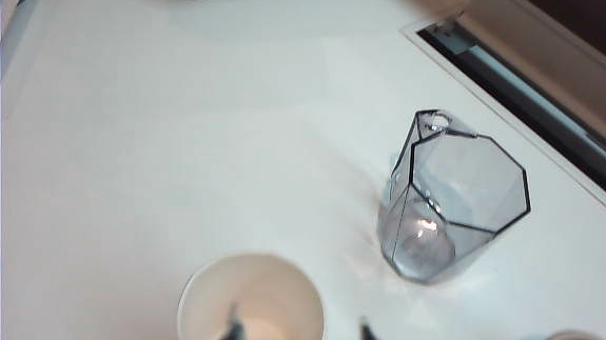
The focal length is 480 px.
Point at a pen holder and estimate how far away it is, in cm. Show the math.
Location: (457, 188)
Opposite edges: (425, 281), (483, 135)
Size in the image = √((483 − 425)² + (281 − 135)²) = 157 px
Real size ≈ 11.3 cm
Depth = focal length × real size / size in the image = 480 × 11.3 / 157 = 34.5 cm
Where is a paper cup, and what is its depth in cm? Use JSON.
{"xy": [275, 299], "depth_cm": 28.9}
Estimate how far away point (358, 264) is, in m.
0.36
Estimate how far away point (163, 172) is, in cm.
37.9
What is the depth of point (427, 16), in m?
0.58
